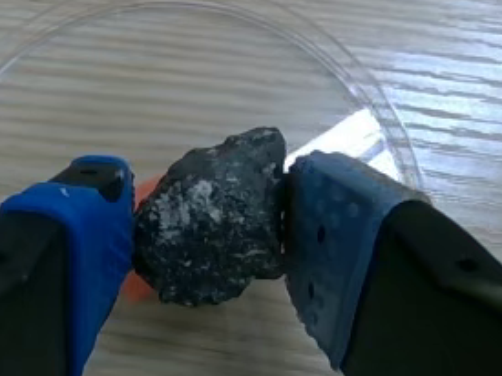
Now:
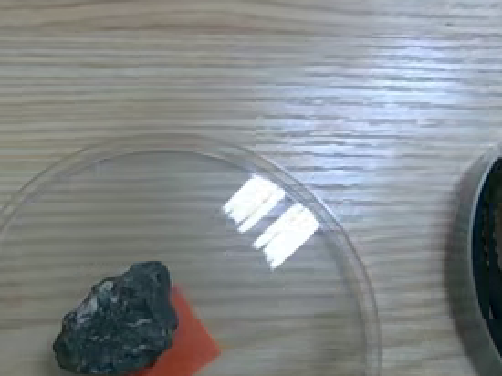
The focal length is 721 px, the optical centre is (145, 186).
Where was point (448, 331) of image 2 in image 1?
out of view
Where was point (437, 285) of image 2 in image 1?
out of view
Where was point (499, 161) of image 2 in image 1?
out of view
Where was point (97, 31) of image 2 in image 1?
out of view
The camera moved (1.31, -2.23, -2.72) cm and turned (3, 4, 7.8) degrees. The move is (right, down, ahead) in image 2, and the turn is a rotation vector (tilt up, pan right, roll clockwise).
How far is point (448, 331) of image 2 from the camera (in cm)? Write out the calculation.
In image 1: out of view, so can't triangulate
Estimated depth ≈ 16.8 cm
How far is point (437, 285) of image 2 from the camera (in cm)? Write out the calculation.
In image 1: out of view, so can't triangulate
Estimated depth ≈ 17.1 cm
